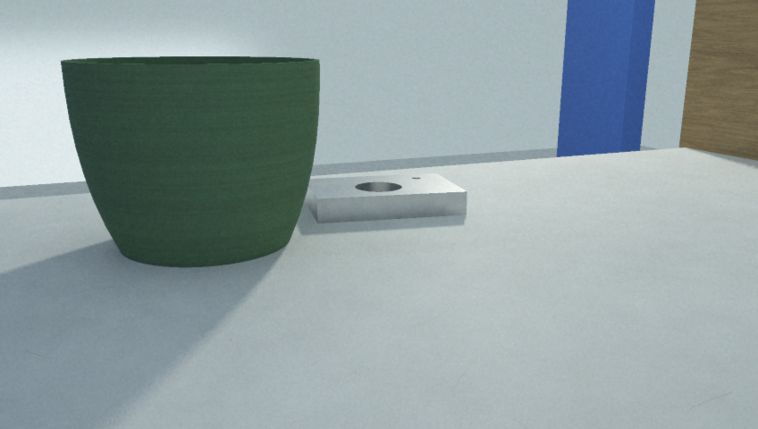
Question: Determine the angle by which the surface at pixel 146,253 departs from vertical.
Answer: 22°.

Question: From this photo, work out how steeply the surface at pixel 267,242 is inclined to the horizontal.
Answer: 68°.

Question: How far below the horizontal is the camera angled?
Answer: 15°.

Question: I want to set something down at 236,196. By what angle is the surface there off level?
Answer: 77°.

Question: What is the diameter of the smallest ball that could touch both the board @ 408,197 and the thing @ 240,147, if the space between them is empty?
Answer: 2.1 centimetres.

